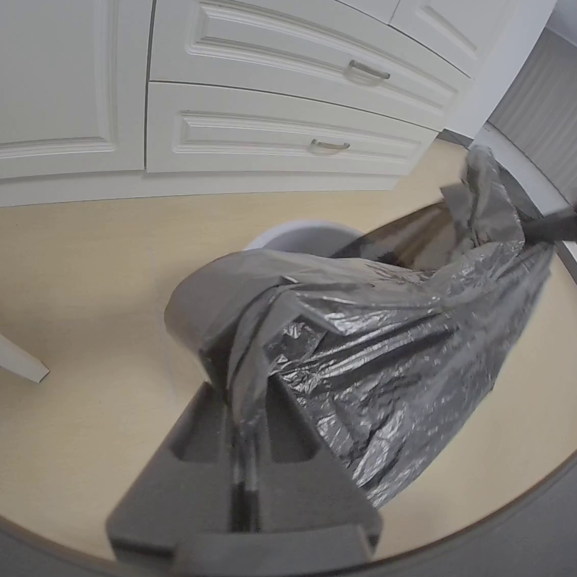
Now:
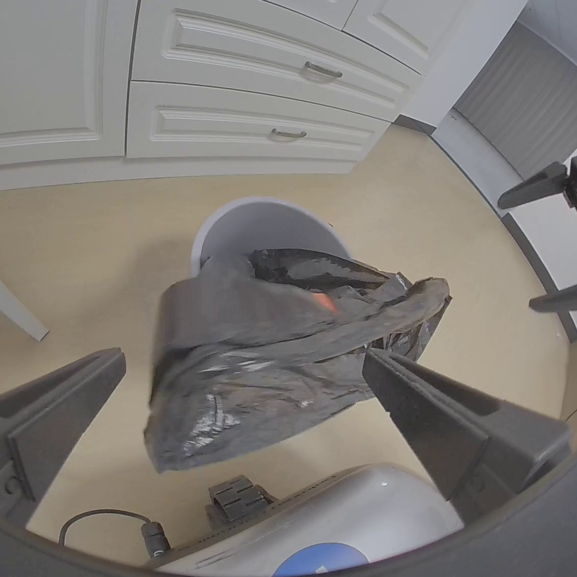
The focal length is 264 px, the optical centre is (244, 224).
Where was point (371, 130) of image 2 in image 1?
[418, 141]
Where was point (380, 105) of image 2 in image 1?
[428, 112]
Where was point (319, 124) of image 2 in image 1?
[363, 133]
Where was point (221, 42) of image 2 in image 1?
[253, 35]
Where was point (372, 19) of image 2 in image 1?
[420, 12]
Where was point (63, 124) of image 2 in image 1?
[74, 133]
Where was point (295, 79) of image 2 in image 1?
[338, 80]
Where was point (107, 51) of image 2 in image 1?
[121, 47]
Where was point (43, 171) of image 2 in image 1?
[54, 186]
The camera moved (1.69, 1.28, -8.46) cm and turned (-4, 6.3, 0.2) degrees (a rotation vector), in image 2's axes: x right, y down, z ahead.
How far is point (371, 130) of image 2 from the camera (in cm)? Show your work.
In image 1: (418, 141)
Lens distortion: too large to triangulate
Depth ≈ 79.2 cm
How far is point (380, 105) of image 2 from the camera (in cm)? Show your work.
In image 1: (428, 112)
Lens distortion: too large to triangulate
Depth ≈ 70.2 cm
